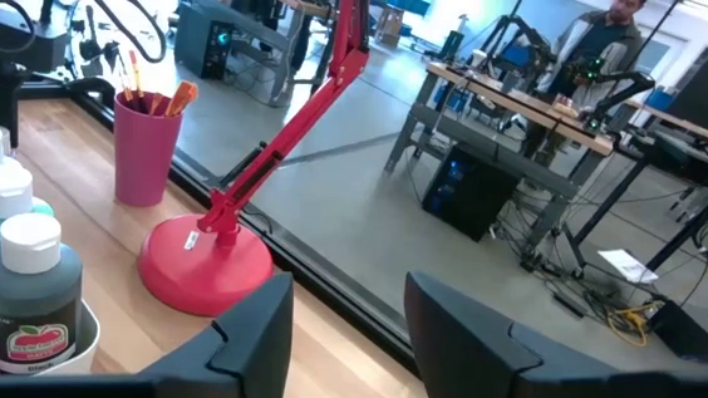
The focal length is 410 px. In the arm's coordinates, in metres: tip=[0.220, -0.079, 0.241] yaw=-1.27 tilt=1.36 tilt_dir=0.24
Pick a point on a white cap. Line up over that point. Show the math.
White cap: pixel (29, 230)
Where the gripper would land: below the picture
Offset right in the picture ≈ -0.144 m
Offset up in the picture ≈ 0.094 m
Picture right, in the arm's axes = (cos(yaw), sin(yaw)) = (cos(-1.27), sin(-1.27)) = (0.296, -0.955)
Picture up, in the arm's axes = (-sin(yaw), cos(yaw)) = (0.955, 0.296)
Move = offset right · picture right + offset up · picture up = -0.144 · (0.296, -0.955) + 0.094 · (0.955, 0.296) = (0.047, 0.165) m
New position = tip + move = (0.220, -0.079) + (0.047, 0.165) = (0.267, 0.086) m
Distance to move = √(0.047² + 0.165²) = 0.172 m
Lined up to begin with (within 0.02 m)? 0.172 ≥ 0.02, so no
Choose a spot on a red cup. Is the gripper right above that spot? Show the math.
Red cup: pixel (147, 132)
Where the gripper would land: below the picture
Offset right in the picture ≈ -0.175 m
Offset up in the picture ≈ 0.365 m
Picture right, in the arm's axes = (cos(yaw), sin(yaw)) = (cos(-1.27), sin(-1.27)) = (0.296, -0.955)
Picture up, in the arm's axes = (-sin(yaw), cos(yaw)) = (0.955, 0.296)
Move = offset right · picture right + offset up · picture up = -0.175 · (0.296, -0.955) + 0.365 · (0.955, 0.296) = (0.297, 0.275) m
New position = tip + move = (0.220, -0.079) + (0.297, 0.275) = (0.517, 0.196) m
Distance to move = √(0.297² + 0.275²) = 0.405 m
Lined up (within 0.02 m)? 0.405 ≥ 0.02, so no
